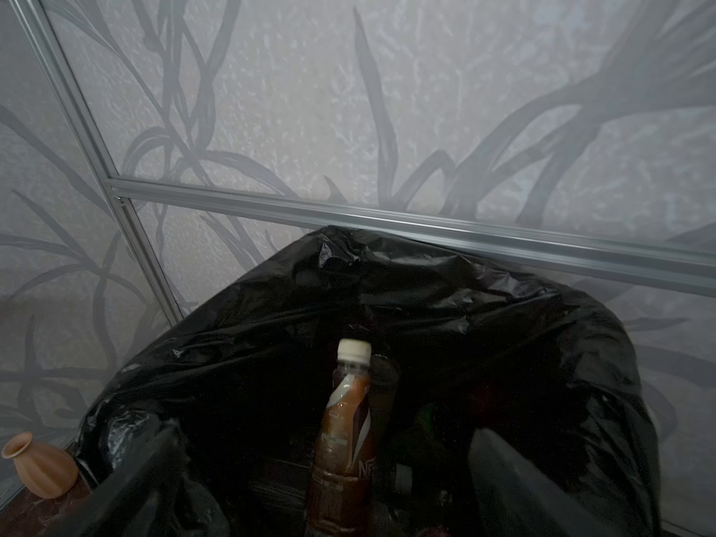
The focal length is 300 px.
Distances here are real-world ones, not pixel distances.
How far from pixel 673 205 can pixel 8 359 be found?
0.972 m

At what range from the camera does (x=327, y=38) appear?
1.083 feet

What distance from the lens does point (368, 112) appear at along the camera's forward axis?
35.5 centimetres

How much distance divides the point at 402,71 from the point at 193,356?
1.074ft

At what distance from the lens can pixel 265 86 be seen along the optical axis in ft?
1.254

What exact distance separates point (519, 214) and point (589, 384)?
0.194 m

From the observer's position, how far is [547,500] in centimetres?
6.8

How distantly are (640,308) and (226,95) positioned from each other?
0.555 metres

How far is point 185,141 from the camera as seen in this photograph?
478mm

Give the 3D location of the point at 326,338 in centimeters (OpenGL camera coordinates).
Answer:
(-4.4, -8.5, -38.9)

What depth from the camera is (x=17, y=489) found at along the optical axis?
473mm

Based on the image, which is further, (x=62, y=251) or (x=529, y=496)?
(x=62, y=251)

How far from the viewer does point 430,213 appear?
390mm

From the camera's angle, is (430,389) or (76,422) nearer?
(430,389)

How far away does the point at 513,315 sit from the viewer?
0.290 metres

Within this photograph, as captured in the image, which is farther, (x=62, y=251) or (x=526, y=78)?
(x=62, y=251)

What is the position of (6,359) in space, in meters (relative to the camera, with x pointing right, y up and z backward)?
(-0.655, -0.159, -0.486)
